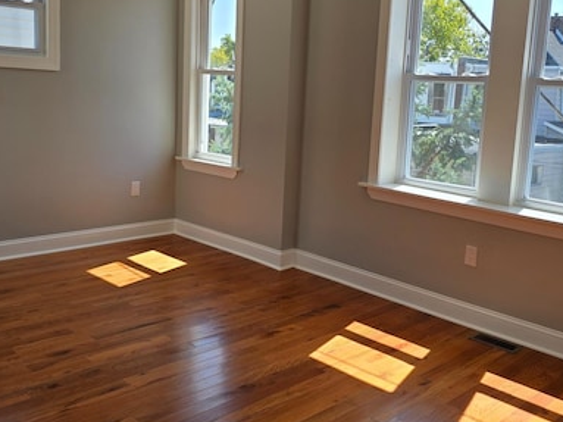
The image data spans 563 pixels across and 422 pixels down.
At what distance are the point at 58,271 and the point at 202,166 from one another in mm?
1395

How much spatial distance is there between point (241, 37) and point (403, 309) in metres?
2.31

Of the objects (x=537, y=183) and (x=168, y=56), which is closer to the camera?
(x=537, y=183)

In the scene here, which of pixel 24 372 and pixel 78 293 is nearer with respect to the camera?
pixel 24 372

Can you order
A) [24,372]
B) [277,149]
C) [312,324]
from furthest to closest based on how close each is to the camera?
[277,149] → [312,324] → [24,372]

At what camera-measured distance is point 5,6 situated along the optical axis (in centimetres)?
421

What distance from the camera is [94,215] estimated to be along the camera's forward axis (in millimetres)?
4953

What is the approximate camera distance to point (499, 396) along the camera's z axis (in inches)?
110

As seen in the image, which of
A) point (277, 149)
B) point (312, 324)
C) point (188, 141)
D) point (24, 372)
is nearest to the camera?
point (24, 372)

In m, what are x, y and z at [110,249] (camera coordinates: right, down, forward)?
(-1.33, 0.29, 4.89)

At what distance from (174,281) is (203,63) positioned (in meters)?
1.92

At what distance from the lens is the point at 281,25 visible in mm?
4279

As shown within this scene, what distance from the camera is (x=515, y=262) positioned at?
336 cm

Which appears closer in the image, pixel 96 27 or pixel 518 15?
pixel 518 15

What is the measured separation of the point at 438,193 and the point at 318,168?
97cm

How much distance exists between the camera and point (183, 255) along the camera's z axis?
15.7ft

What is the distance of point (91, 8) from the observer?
4580 mm

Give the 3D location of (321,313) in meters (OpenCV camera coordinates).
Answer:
(0.24, 0.61, 3.72)

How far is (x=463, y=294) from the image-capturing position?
11.9 feet

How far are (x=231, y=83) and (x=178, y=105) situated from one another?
60 cm

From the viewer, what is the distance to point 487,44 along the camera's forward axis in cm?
344

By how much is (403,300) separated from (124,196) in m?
2.48

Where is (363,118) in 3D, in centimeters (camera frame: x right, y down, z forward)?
(55, -62, 402)
